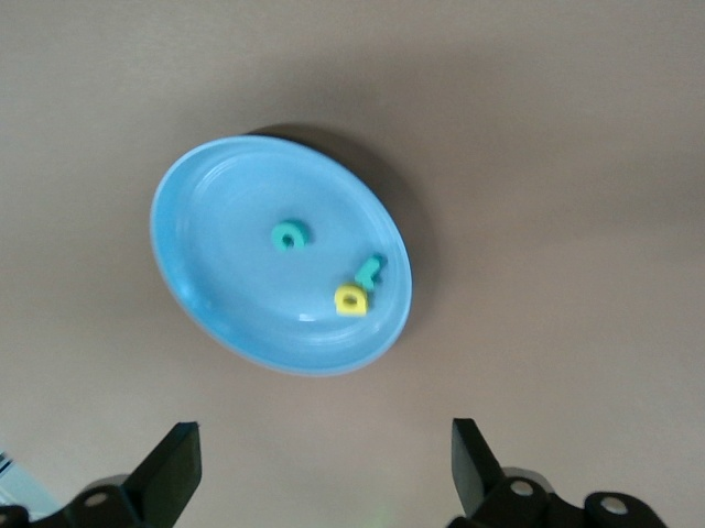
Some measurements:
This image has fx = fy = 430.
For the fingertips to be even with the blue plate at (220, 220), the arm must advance 16.0 centimetres.
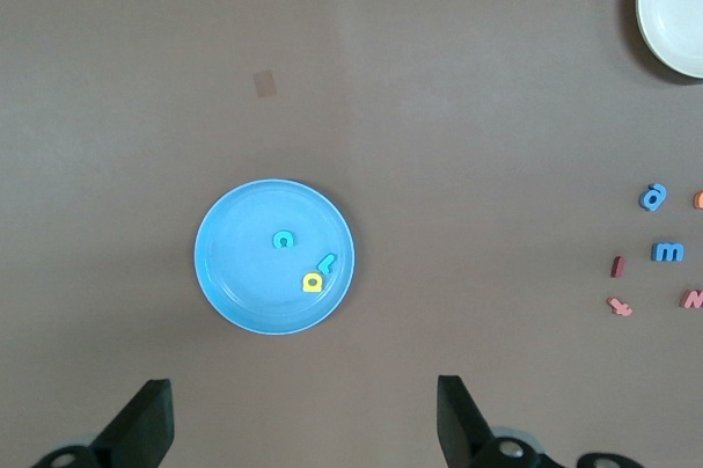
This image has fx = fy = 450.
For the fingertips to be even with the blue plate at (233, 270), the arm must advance 40.8 centimetres.
